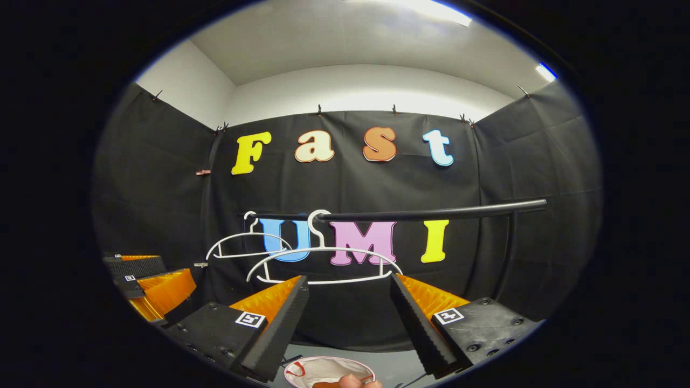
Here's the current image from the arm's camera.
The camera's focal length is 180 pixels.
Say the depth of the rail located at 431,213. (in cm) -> It's roughly 23.7cm from the lens.
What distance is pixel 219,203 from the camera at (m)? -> The camera is 0.855m from pixel 219,203.
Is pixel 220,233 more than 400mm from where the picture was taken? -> yes
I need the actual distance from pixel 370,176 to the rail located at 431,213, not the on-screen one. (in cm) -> Straight line: 68.9cm.
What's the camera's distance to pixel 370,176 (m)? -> Estimated at 0.908m.
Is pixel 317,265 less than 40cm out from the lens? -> no
